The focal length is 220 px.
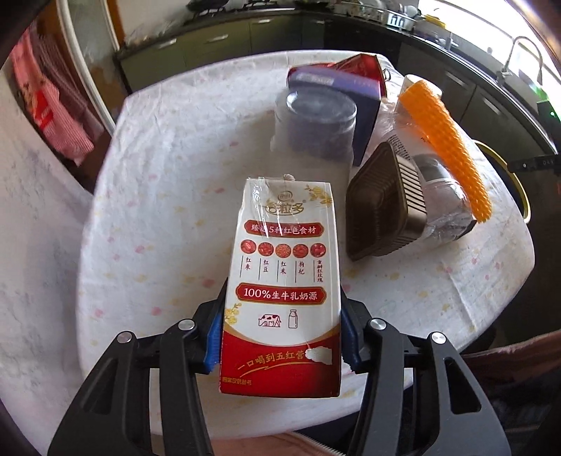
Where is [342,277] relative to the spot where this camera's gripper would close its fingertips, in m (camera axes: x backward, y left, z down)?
(-0.018, -0.047, -0.001)

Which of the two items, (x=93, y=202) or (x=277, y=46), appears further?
(x=277, y=46)

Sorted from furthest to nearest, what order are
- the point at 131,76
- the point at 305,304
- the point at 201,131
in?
the point at 131,76, the point at 201,131, the point at 305,304

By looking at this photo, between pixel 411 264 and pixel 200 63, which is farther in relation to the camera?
pixel 200 63

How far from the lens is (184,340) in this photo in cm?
6.6

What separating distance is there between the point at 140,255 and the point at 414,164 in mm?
234

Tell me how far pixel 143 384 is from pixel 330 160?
0.502 feet

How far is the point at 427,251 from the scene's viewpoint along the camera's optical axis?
0.15 meters

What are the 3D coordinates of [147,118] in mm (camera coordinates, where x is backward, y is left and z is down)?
(-271, 214, -185)

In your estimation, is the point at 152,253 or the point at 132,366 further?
the point at 152,253

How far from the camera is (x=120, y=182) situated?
20.4 cm

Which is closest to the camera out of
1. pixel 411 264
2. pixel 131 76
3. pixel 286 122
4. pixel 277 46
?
pixel 286 122

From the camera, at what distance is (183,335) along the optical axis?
6.7 cm

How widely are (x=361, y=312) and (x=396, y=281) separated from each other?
0.257 feet

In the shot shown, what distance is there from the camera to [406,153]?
0.13 m

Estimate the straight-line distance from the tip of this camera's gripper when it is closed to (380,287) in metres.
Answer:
0.08

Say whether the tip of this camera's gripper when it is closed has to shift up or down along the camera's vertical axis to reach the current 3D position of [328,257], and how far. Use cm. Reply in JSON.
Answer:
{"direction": "up", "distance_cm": 2.2}

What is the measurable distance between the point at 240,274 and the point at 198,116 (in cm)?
25.8

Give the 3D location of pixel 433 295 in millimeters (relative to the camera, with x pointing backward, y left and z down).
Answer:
(-136, -125, 52)

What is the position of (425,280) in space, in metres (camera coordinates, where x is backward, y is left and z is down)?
(-0.143, -0.119, 0.040)

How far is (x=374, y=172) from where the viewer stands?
0.444ft

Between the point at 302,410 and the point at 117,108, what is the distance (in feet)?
4.32

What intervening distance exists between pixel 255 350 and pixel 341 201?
0.464 ft

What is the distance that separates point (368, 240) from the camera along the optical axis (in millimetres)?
132

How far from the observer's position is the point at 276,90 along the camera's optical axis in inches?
11.14

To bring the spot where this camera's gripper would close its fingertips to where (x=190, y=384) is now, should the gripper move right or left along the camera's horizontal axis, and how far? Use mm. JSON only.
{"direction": "left", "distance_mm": 25}

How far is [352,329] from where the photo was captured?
2.94 inches
